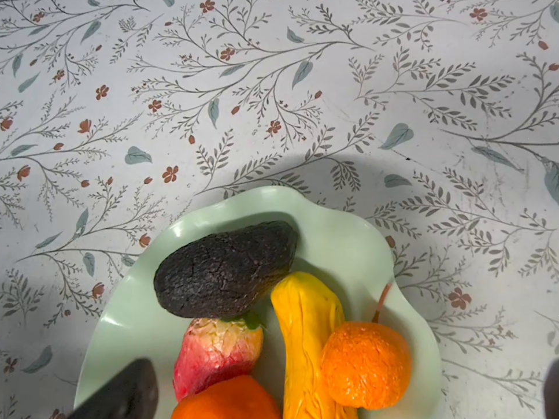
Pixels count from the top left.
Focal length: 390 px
depth of the spot at 266,280 ... 26.4 cm.
distance camera to the spot at 117,234 ... 39.7 cm.
the spot at 266,280–the spot at 515,406 distance ... 18.0 cm.
farther from viewpoint the spot at 378,348 vs the spot at 166,304 ... The spot at 166,304.
